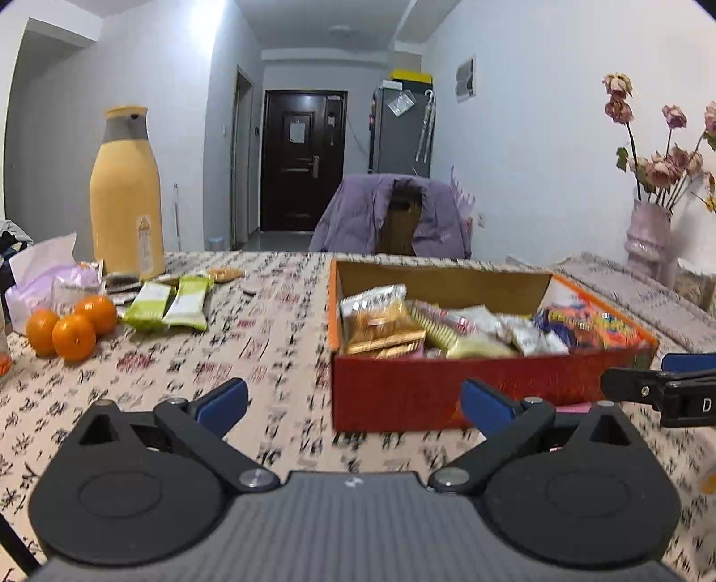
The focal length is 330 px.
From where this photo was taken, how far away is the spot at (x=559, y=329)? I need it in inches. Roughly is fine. That's 11 in.
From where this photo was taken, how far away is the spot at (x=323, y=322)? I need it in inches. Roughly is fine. That's 16 in.
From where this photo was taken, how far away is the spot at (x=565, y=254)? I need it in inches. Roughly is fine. That's 46 in.
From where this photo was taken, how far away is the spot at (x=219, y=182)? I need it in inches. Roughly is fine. That's 112 in.
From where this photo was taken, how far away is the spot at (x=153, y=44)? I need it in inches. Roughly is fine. That's 73 in.
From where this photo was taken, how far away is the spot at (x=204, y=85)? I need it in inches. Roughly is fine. That's 82 in.
